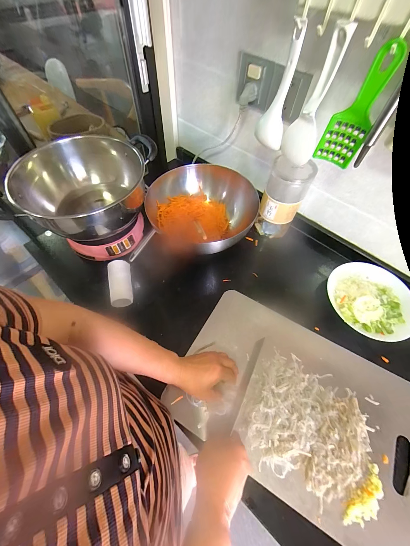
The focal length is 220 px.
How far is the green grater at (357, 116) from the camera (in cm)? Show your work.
Opposite edges: (398, 37), (331, 163)
Actual span ~ 22.9 cm
Span in the image = sqrt((398 - 331)**2 + (163 - 37)**2) = 143 px
Depth = focal length * actual span / span in the image = 220 * 22.9 / 143 = 35.2 cm
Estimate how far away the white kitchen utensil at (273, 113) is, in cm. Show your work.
Opposite edges: (295, 16), (266, 147)
Actual span ~ 24.5 cm
Span in the image = sqrt((295 - 266)**2 + (147 - 16)**2) = 134 px
Depth = focal length * actual span / span in the image = 220 * 24.5 / 134 = 40.2 cm
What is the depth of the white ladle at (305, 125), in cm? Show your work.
Opposite edges: (340, 19), (291, 164)
Actual span ~ 26.3 cm
Span in the image = sqrt((340 - 291)**2 + (164 - 19)**2) = 153 px
Depth = focal length * actual span / span in the image = 220 * 26.3 / 153 = 37.8 cm
